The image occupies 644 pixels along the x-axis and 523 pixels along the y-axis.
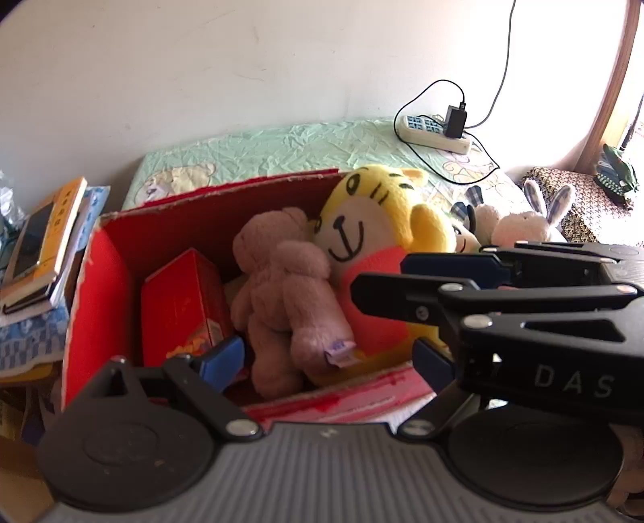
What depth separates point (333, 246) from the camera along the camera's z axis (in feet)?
0.751

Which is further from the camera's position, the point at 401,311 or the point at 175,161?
the point at 175,161

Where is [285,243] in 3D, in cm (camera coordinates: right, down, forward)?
(-3.6, -1.8, 23.0)

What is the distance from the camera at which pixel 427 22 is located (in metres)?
0.490

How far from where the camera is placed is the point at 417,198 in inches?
8.22

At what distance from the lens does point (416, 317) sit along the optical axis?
0.340ft

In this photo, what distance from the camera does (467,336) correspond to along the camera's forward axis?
0.065 meters

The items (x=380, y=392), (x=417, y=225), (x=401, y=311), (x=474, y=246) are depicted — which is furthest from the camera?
(x=474, y=246)

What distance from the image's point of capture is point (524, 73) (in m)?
0.632

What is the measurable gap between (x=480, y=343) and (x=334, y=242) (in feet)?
0.568

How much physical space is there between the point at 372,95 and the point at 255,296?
0.608 m

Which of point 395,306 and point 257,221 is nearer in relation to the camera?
point 395,306

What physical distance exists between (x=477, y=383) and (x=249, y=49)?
637 mm

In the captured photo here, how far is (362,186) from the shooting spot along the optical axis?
0.719 feet

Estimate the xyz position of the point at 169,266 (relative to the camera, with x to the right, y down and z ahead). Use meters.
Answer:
(-0.163, -0.001, 0.270)

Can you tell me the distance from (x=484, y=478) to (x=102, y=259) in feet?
0.957

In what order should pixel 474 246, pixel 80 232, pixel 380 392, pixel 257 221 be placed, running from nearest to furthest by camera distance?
pixel 380 392, pixel 257 221, pixel 474 246, pixel 80 232

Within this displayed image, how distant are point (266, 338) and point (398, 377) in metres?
0.104

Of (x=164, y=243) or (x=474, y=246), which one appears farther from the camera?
(x=474, y=246)

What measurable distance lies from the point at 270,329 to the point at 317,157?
40.1 centimetres

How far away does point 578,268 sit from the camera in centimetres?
9.7

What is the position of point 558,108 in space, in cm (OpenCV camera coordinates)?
(84.7, -59.1, 75.8)

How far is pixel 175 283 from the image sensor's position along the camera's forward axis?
0.835ft
